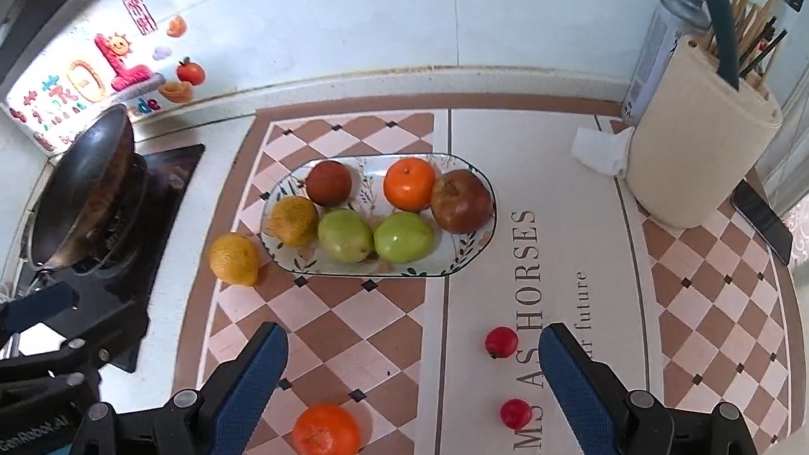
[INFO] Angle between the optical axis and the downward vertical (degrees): 29
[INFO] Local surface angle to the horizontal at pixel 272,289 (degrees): 0
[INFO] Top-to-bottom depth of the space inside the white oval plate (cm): 2.0
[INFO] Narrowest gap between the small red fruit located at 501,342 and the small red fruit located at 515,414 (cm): 4.2
